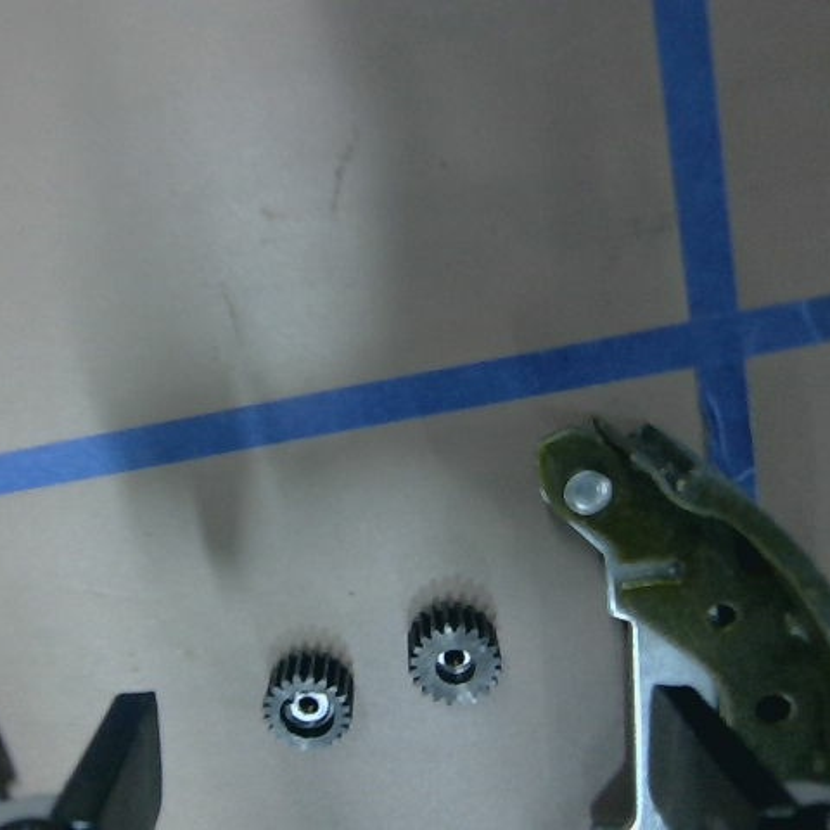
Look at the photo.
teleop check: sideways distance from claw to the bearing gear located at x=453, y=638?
right 1.5cm
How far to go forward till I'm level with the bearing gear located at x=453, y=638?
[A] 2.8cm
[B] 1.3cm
[A] 2.8cm
